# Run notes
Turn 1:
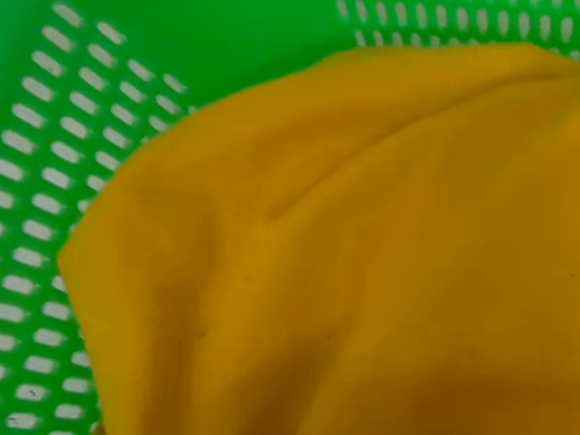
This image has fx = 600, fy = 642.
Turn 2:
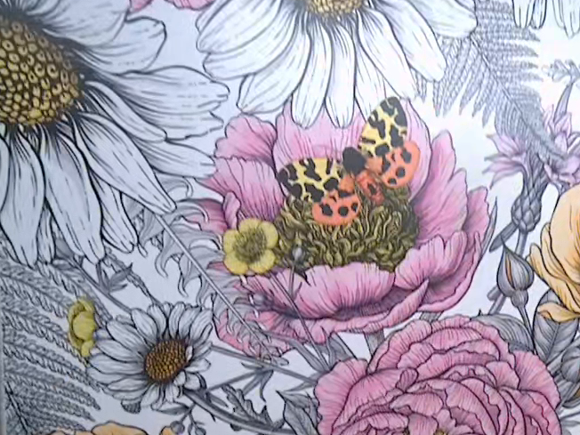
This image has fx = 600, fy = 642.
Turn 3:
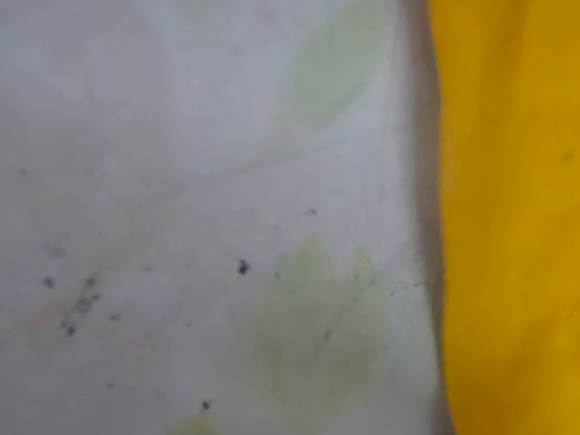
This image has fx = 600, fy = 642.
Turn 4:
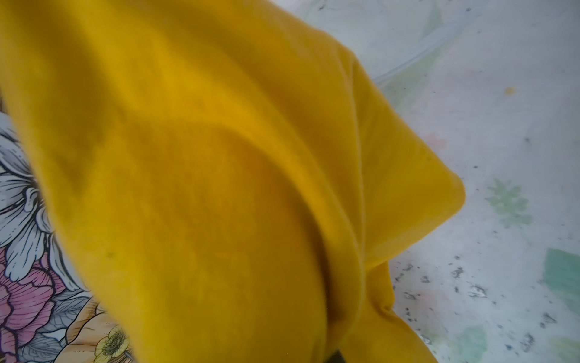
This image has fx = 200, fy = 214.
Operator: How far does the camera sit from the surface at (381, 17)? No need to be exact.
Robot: Approximately 222 mm
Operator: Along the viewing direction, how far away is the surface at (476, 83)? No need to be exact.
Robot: Approximately 174 mm
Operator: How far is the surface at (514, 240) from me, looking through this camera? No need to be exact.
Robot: Approximately 153 mm
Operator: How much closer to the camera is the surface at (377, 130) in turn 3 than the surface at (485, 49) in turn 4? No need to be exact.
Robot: 79 mm
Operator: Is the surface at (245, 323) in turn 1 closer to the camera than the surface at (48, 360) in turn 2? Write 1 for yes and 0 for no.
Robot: 1
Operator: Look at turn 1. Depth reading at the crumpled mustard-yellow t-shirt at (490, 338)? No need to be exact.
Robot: Approximately 149 mm
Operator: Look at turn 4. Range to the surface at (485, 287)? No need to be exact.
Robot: Approximately 159 mm
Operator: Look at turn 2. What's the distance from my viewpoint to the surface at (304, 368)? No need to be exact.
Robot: Approximately 730 mm
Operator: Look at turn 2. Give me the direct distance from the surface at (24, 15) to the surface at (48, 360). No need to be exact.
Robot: Approximately 320 mm
